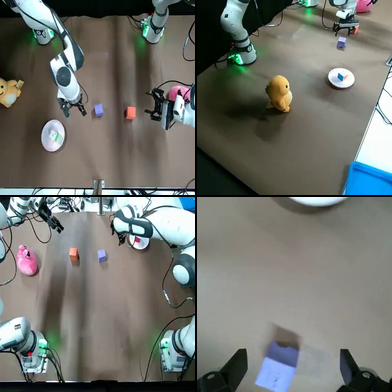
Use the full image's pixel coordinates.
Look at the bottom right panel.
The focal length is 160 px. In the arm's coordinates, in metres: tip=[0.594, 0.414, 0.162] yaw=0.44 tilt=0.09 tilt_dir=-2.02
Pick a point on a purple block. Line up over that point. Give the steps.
Purple block: pixel (279, 368)
Where the gripper would land: (305, 309)
Error right in the image ≈ -0.045 m
Error up in the image ≈ -0.100 m
Image right, in the arm's axes = (cos(yaw), sin(yaw)) = (cos(0.44), sin(0.44)) = (0.905, 0.426)
Image up, in the arm's axes = (-sin(yaw), cos(yaw)) = (-0.426, 0.905)
Move = error right × image right + error up × image up = -0.045 × (0.905, 0.426) + (-0.100) × (-0.426, 0.905) = (0.002, -0.110) m
Goal = tip + move = (0.594, 0.414) + (0.002, -0.110) = (0.596, 0.304) m
Length of the move = √(0.002² + (-0.110)²) = 0.110 m
Lined up before the move (within 0.02 m)? 0.110 ≥ 0.02, so no
